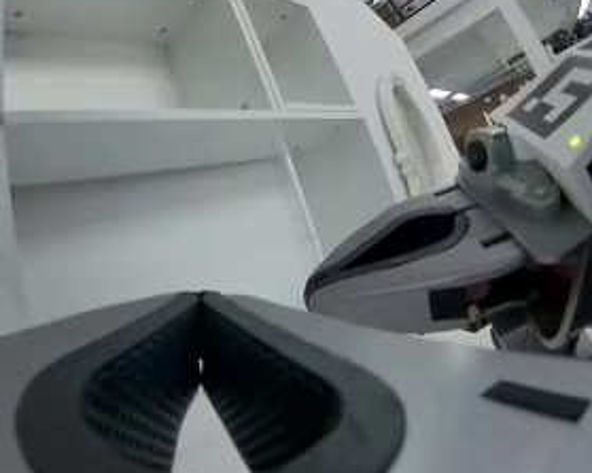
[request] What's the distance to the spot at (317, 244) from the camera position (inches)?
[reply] 35.6 in or so.
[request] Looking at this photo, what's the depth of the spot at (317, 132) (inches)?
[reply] Depth: 27.6 in.
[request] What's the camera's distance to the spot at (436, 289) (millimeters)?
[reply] 149 mm, roughly.
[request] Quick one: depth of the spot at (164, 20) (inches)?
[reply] About 20.9 in from the camera.
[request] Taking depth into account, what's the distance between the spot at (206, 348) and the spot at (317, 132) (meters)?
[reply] About 0.651 m apart.
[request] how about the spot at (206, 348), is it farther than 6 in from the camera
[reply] no
